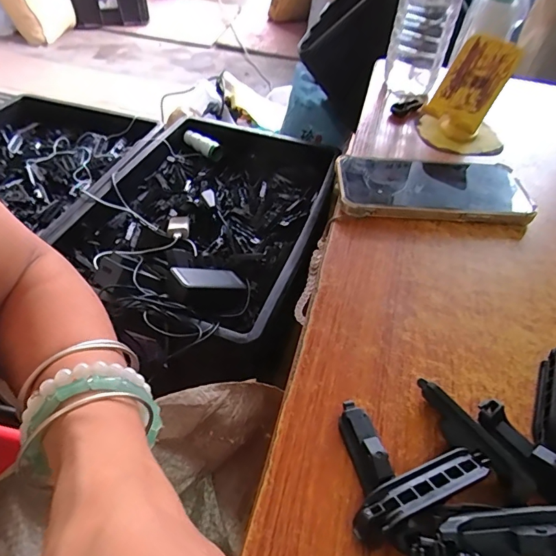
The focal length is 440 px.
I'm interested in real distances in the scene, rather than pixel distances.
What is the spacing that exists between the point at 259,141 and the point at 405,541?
3.141 feet

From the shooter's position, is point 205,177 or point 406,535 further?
point 205,177

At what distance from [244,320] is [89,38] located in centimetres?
223.5

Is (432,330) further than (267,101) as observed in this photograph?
No

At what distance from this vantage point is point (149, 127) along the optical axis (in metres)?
1.033

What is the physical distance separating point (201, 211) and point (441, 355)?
68.2cm

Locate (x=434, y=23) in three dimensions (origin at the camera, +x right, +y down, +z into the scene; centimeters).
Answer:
(17.6, -28.6, 48.9)

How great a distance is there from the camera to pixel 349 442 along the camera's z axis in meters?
0.232

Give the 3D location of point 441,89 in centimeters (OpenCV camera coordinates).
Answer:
(17.3, -20.0, 46.2)

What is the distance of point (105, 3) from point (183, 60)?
57.7cm

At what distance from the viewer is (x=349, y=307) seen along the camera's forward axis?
0.996 ft

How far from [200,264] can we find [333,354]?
0.497m

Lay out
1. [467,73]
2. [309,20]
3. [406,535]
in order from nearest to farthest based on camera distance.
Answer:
[406,535], [467,73], [309,20]

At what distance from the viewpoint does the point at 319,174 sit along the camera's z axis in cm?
100.4

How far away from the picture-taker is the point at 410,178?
1.956ft

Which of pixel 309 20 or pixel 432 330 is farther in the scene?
pixel 309 20

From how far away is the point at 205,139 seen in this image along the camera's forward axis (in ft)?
3.425

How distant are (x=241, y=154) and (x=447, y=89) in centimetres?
64.1

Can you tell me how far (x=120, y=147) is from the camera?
1037 millimetres

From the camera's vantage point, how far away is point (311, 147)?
1.014m

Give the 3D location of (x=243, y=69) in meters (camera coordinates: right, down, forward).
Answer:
(-0.170, -1.020, 2.131)

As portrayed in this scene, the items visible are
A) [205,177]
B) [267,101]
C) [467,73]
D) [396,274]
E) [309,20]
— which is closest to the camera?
[396,274]

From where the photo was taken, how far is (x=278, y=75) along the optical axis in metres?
2.049
